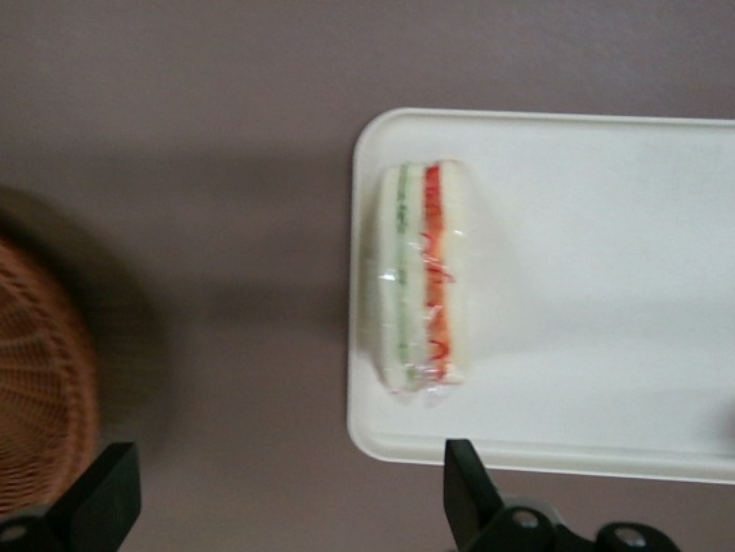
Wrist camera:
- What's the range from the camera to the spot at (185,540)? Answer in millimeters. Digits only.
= 471
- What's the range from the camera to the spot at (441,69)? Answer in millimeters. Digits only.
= 330
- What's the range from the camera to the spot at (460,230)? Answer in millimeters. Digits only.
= 348
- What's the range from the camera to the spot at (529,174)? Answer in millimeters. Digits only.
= 346
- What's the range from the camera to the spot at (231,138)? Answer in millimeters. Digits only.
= 351
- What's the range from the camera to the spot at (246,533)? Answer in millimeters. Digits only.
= 464
